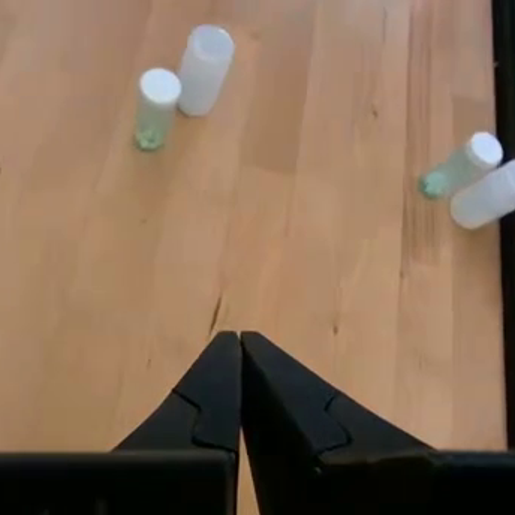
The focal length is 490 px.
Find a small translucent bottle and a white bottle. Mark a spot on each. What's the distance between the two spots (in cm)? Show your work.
Small translucent bottle: at (475, 159), depth: about 34.9 cm
White bottle: at (508, 187), depth: about 35.0 cm
Offset across the image: about 3.2 cm
Depth offset = 35.0 - 34.9 = 0.1 cm
Distance = sqrt(offset across the image^2 + depth offset^2) = sqrt(3.2^2 + 0.1^2) = 3.2 cm
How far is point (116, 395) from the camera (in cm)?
30.4
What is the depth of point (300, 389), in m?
0.08
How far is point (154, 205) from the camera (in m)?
0.35
